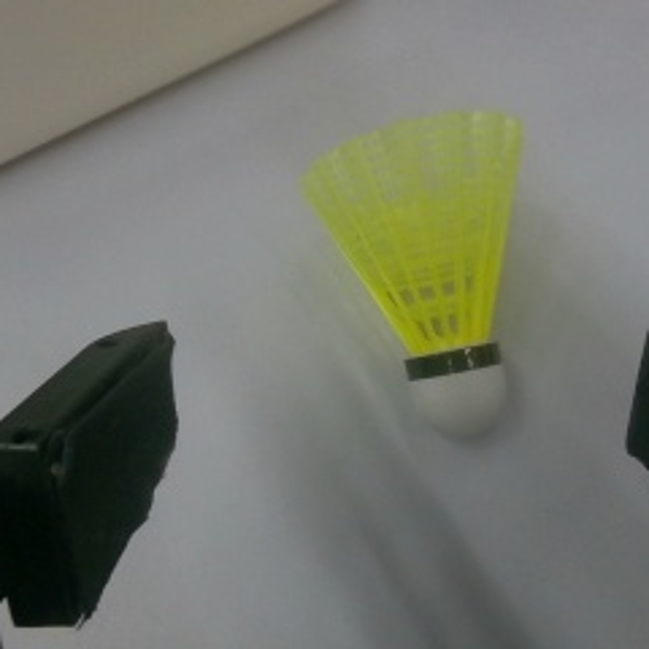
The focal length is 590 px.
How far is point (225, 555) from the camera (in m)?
0.161
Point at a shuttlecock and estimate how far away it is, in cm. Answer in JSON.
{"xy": [439, 271], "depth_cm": 15.3}
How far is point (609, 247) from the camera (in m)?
0.192
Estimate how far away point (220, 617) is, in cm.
15.5
